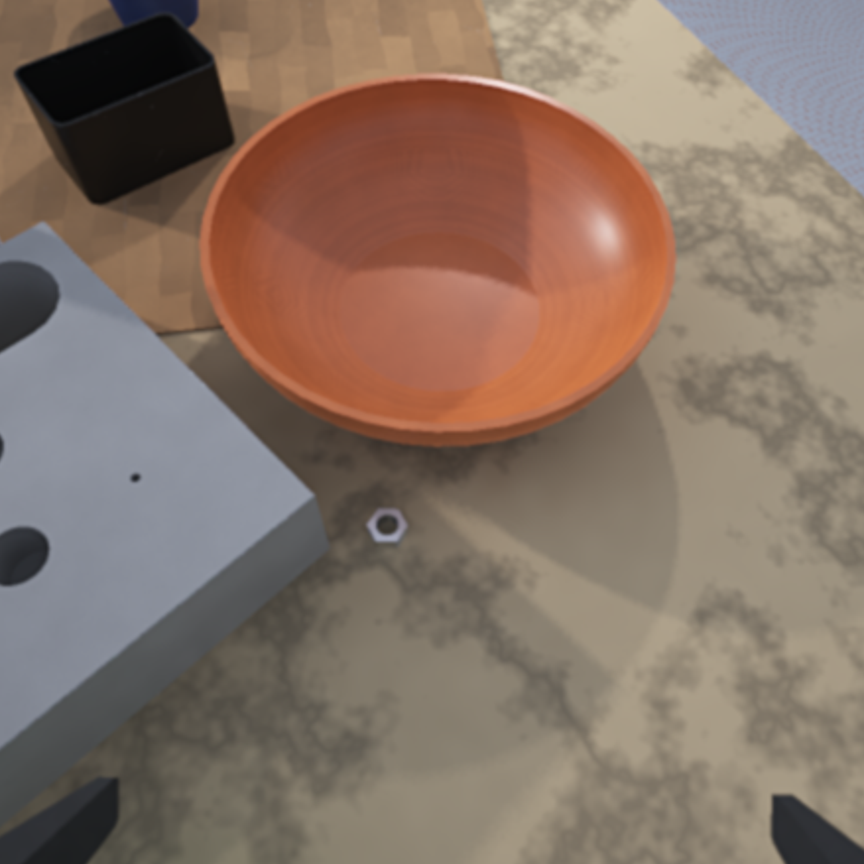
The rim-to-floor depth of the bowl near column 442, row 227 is 0.061 m.
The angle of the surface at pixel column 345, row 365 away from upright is 62°.
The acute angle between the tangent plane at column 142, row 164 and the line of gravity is 0°.
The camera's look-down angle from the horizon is 60°.
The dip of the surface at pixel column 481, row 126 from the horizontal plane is 60°.
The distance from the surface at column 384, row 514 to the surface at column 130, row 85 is 0.318 m.
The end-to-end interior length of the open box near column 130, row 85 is 0.092 m.
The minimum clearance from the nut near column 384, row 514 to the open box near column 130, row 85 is 0.254 m.
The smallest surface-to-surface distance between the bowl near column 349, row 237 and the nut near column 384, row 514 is 0.033 m.
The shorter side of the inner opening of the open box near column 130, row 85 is 0.054 m.
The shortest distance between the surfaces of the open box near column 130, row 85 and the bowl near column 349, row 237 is 0.065 m.
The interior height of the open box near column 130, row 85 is 0.054 m.
